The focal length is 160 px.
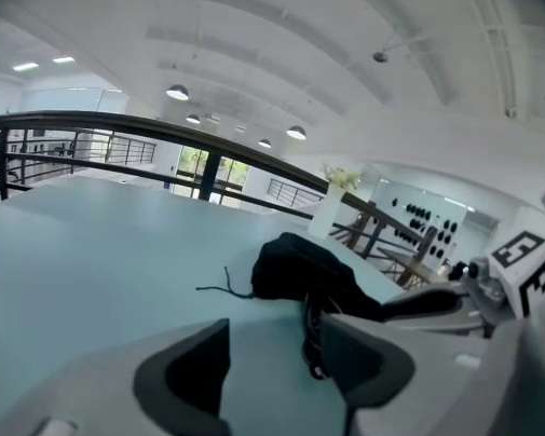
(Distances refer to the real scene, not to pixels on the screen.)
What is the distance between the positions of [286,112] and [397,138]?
3.284 metres

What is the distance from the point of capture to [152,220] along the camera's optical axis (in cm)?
34.3

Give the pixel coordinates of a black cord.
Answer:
[312,342]

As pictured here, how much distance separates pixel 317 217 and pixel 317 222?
0.98 inches

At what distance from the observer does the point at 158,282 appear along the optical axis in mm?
185

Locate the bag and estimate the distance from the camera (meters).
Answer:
(301, 267), 0.234 meters

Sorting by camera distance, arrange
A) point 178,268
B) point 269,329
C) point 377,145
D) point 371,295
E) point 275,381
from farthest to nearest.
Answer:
point 377,145 → point 371,295 → point 178,268 → point 269,329 → point 275,381

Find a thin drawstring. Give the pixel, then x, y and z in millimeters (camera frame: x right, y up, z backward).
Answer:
[230, 290], at (-63, -108, -222)

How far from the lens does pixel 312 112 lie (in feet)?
14.732

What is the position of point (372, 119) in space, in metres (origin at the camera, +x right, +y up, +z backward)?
(2.551, 2.604, -3.587)

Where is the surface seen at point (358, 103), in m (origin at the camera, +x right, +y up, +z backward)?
(2.121, 2.914, -3.449)

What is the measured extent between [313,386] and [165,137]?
897 mm

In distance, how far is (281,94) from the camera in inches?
159.98

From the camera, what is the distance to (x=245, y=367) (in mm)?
121

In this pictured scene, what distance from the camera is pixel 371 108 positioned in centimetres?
342.1

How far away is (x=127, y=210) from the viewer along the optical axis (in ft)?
1.112

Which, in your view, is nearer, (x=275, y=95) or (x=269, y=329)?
(x=269, y=329)

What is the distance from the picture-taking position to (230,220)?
21.35 inches

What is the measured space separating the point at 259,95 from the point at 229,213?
5132 mm

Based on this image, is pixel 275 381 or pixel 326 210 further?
pixel 326 210
